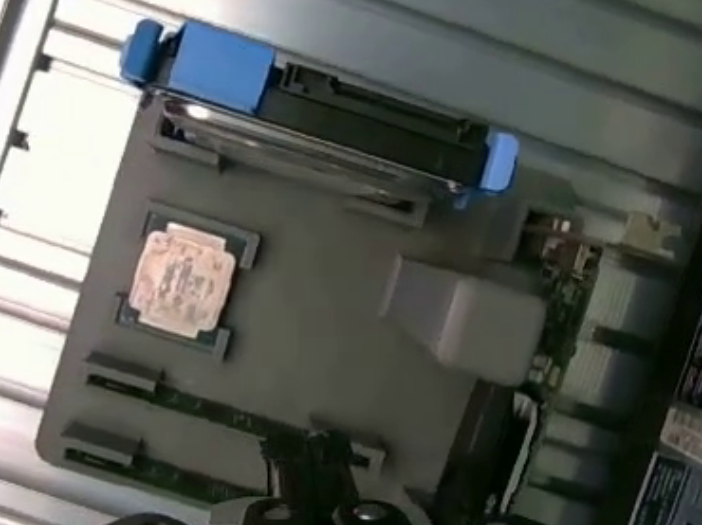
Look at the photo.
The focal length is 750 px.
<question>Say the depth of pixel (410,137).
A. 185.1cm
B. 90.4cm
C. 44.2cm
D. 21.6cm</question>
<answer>D. 21.6cm</answer>
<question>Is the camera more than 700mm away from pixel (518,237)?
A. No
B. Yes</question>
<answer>A. No</answer>
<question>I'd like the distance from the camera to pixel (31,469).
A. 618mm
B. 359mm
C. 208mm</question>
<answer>B. 359mm</answer>
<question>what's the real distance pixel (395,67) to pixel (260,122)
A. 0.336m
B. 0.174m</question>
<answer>B. 0.174m</answer>
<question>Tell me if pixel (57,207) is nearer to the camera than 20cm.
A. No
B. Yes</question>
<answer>A. No</answer>
